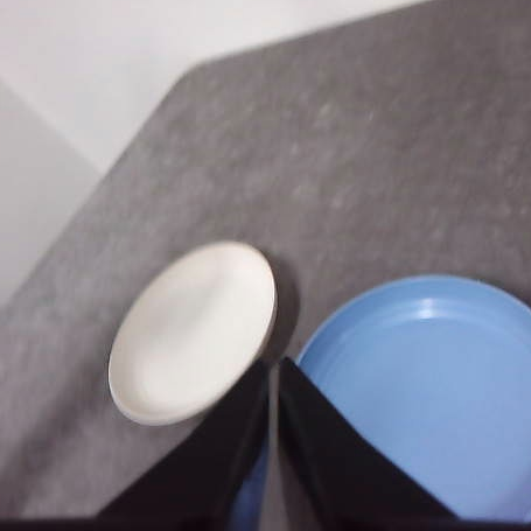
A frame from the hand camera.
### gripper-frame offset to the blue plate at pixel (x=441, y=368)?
Right by 12.1 centimeters, down by 14.3 centimeters, forward by 21.6 centimeters

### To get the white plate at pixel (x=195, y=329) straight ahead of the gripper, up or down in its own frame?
Down

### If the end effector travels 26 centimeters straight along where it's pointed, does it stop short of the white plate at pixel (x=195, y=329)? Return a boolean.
True

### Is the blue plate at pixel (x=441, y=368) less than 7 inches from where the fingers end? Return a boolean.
False

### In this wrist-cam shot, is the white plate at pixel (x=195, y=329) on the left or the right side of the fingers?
left

